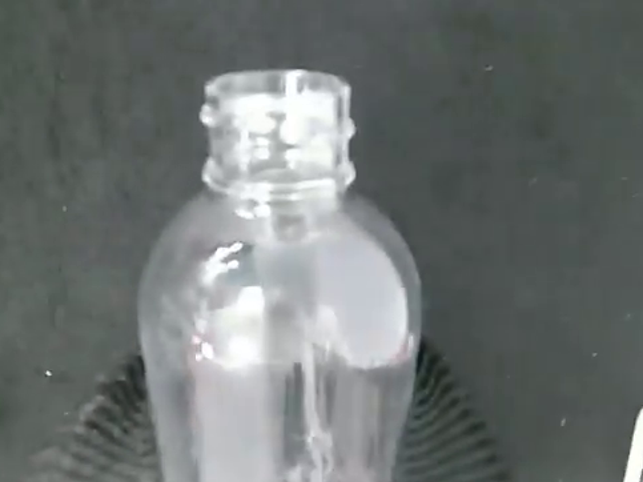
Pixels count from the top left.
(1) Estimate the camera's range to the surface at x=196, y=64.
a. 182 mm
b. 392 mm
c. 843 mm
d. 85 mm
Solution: a
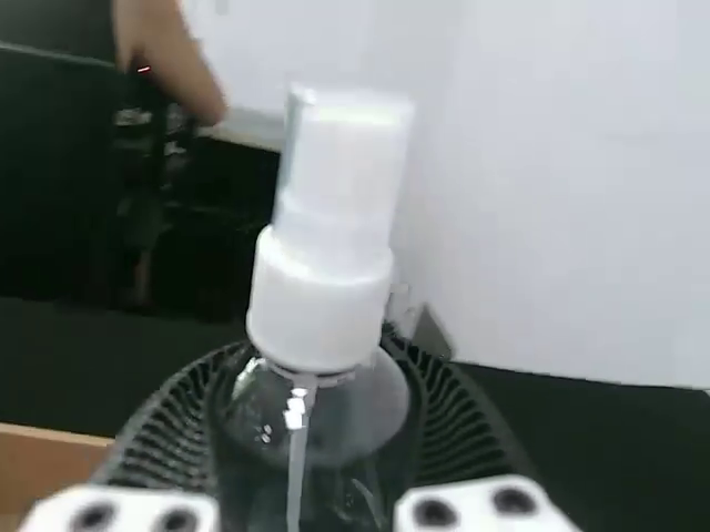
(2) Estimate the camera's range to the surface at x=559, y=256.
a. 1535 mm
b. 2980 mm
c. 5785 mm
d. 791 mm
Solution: d
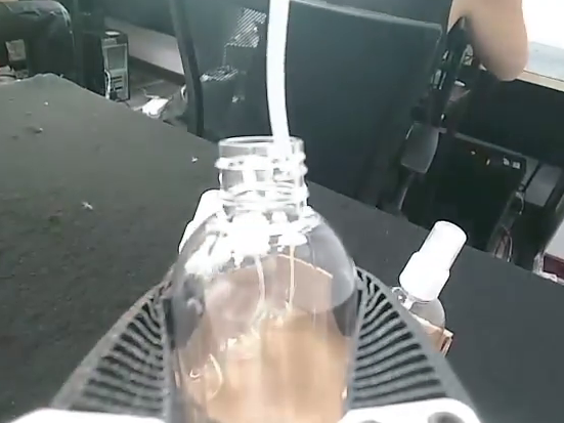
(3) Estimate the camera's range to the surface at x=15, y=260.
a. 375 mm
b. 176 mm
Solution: a
